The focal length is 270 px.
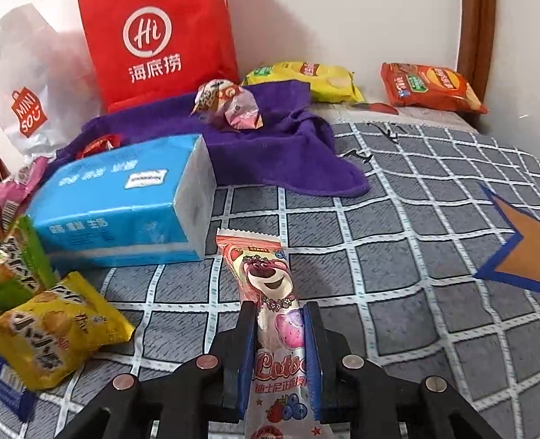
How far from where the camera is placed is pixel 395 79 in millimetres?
387

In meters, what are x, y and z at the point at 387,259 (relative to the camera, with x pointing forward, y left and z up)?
(0.158, -0.073, -0.024)

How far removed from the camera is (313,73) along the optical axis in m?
0.389

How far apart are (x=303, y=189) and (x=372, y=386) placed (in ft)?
0.558

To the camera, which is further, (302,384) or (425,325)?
(425,325)

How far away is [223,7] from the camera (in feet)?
1.059

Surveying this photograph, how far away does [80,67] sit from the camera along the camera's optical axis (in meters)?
0.359

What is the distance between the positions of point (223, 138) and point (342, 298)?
0.225m

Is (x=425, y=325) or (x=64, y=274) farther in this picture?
(x=64, y=274)

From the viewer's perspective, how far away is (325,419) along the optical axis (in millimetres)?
61

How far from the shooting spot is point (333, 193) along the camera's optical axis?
0.689 feet

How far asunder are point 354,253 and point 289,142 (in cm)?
10.0

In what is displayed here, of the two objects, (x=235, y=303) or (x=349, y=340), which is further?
(x=235, y=303)

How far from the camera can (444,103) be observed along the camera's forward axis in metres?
0.371

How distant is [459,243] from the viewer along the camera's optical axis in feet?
0.519

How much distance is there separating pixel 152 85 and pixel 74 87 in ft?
0.524

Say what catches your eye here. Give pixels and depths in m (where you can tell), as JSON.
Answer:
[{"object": "grey checked bedcover", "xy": [430, 249], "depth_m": 0.158}, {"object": "dark blue packet", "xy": [3, 382]}, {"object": "long bear-print snack packet", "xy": [279, 338], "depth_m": 0.099}, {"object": "purple towel", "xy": [275, 146], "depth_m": 0.211}]

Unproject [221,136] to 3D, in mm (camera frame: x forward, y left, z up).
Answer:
(304, 56, 97)
